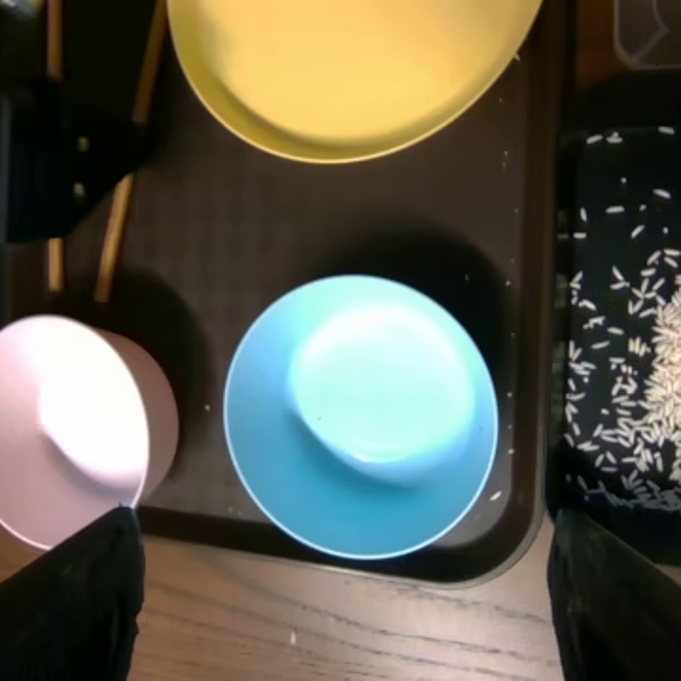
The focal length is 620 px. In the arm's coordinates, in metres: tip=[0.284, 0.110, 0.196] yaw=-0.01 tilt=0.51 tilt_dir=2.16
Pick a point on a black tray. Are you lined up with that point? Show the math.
Black tray: at (254, 224)
Where the gripper would land: (470, 410)
Gap right in the image ≈ -0.112 m
Gap up in the image ≈ 0.092 m
Image right, in the arm's axes = (cos(yaw), sin(yaw)) = (cos(-0.01), sin(-0.01)) = (1.000, -0.010)
Image up, in the arm's axes = (-sin(yaw), cos(yaw)) = (0.010, 1.000)
Move = gap right · image right + gap up · image up = -0.112 · (1.000, -0.010) + 0.092 · (0.010, 1.000) = (-0.111, 0.093) m
New position = tip + move = (0.284, 0.110) + (-0.111, 0.093) = (0.173, 0.203) m
Length of the move = √((-0.111)² + 0.093²) = 0.145 m
Lined up (within 0.02 m)? 0.145 ≥ 0.02, so no
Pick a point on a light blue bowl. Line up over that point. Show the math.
Light blue bowl: at (358, 413)
Where the gripper would land: (470, 410)
Gap right in the image ≈ -0.055 m
Gap up in the image ≈ -0.004 m
Image right, in the arm's axes = (cos(yaw), sin(yaw)) = (cos(-0.01), sin(-0.01)) = (1.000, -0.010)
Image up, in the arm's axes = (-sin(yaw), cos(yaw)) = (0.010, 1.000)
Move = gap right · image right + gap up · image up = -0.055 · (1.000, -0.010) + (-0.004) · (0.010, 1.000) = (-0.055, -0.003) m
New position = tip + move = (0.284, 0.110) + (-0.055, -0.003) = (0.229, 0.107) m
Length of the move = √((-0.055)² + (-0.003)²) = 0.055 m
Already lined up (within 0.02 m)? 0.055 ≥ 0.02, so no
